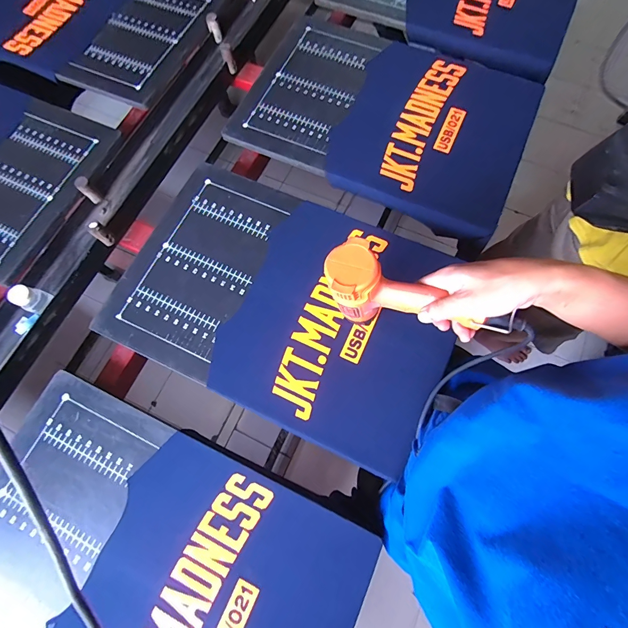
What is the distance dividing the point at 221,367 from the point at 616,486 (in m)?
0.51

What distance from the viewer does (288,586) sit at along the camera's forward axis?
1.619ft

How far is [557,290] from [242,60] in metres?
0.84

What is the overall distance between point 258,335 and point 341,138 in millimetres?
466

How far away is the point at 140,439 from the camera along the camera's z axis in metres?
0.56

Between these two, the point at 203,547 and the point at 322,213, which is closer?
the point at 203,547

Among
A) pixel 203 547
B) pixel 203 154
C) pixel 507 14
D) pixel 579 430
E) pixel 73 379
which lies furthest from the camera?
pixel 203 154

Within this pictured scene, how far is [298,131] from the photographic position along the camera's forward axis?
0.74 m

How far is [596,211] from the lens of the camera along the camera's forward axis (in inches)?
24.28

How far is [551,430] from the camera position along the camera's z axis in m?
0.28

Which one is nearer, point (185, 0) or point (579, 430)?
point (579, 430)

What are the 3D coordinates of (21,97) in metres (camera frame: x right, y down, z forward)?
(-0.694, -0.514, 0.806)

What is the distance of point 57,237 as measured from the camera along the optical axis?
2.247ft

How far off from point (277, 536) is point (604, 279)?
52.6cm

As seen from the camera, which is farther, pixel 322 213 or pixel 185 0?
pixel 185 0

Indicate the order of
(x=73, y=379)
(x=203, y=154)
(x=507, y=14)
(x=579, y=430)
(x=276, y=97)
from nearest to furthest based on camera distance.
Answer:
(x=579, y=430) < (x=73, y=379) < (x=276, y=97) < (x=507, y=14) < (x=203, y=154)

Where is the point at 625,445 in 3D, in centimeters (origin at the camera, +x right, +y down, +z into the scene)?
(20.7, 8.7, 22.6)

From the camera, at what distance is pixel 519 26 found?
846 millimetres

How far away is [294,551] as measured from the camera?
504 mm

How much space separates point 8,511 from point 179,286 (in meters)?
0.44

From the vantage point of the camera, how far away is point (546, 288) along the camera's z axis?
0.33 meters

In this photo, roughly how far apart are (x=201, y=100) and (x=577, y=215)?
0.83m

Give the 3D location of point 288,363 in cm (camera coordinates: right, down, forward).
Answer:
(-4.3, 8.5, 58.3)
